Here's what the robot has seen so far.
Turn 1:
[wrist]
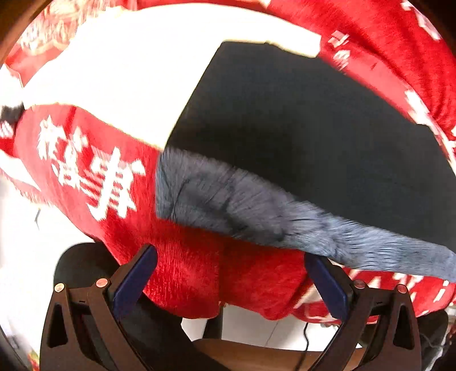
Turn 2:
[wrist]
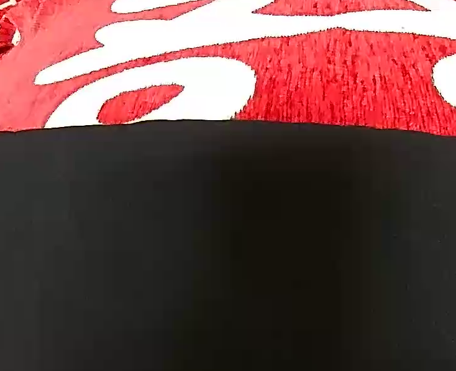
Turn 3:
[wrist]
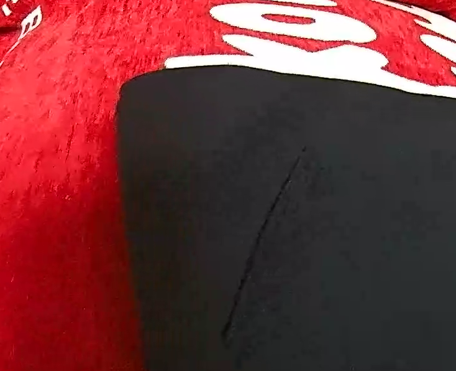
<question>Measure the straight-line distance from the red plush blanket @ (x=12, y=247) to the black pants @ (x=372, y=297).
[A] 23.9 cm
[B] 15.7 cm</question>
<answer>[B]</answer>
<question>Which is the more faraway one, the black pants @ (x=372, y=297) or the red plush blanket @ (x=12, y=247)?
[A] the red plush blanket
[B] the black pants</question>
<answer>[A]</answer>
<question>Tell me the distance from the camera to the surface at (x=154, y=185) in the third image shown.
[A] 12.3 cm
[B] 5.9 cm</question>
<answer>[A]</answer>
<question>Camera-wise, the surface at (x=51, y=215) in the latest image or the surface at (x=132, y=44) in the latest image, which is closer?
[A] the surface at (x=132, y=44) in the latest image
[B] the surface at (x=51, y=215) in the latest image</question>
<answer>[B]</answer>
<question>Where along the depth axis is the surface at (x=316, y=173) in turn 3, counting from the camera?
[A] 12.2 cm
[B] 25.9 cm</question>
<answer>[A]</answer>
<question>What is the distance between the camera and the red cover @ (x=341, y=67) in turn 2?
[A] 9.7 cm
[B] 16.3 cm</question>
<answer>[B]</answer>
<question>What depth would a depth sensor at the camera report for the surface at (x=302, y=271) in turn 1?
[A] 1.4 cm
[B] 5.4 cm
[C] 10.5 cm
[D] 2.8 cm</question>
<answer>[C]</answer>
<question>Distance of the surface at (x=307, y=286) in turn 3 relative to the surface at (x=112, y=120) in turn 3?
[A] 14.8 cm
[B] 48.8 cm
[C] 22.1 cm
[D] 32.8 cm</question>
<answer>[A]</answer>
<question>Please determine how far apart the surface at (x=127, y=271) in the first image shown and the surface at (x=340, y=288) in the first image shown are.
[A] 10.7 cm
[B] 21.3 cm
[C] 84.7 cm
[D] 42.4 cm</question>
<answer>[A]</answer>
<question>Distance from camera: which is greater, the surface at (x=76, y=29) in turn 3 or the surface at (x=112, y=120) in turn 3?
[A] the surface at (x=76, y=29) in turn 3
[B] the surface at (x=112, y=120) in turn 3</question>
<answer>[A]</answer>
